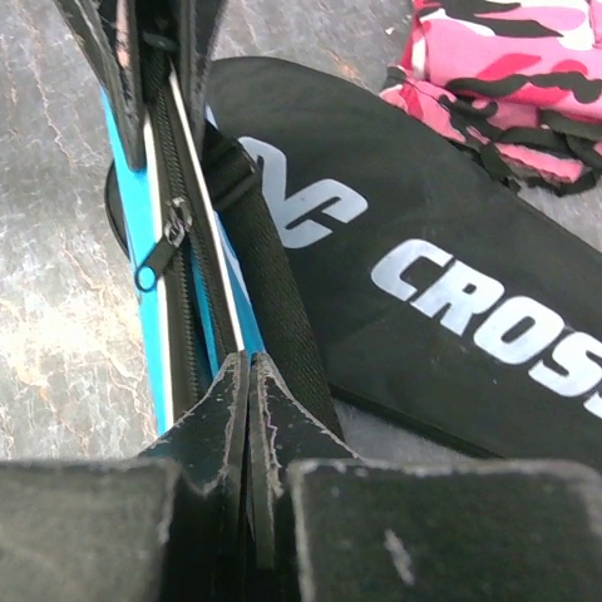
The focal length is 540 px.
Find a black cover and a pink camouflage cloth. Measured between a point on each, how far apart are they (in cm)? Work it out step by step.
Black cover: at (411, 369), depth ~ 38.7 cm
Pink camouflage cloth: at (566, 87), depth ~ 39.9 cm
Offset in the image plane ~ 23.9 cm
Depth offset = 39.9 - 38.7 = 1.2 cm
Distance = sqrt(offset in the image plane**2 + depth offset**2) = sqrt(23.9**2 + 1.2**2) = 23.9 cm
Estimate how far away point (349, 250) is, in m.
0.398
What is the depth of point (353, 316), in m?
0.392
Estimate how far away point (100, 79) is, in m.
0.187
